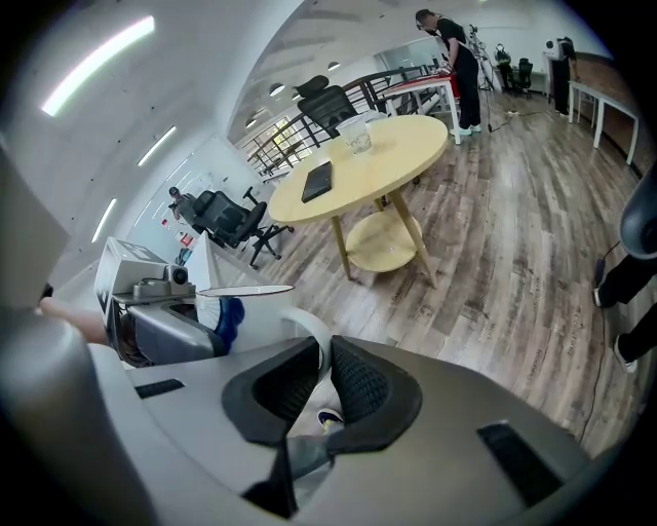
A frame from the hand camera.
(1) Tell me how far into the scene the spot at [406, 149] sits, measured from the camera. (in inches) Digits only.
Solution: 10.4
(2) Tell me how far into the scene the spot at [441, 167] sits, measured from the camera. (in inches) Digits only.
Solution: 45.3
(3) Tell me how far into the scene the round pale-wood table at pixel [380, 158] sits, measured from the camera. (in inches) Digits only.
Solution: 11.5
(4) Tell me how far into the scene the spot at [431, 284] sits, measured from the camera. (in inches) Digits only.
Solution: 29.0
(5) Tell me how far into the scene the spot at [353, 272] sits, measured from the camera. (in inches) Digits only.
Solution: 41.0
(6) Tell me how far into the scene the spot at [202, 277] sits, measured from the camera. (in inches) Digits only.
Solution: 15.0
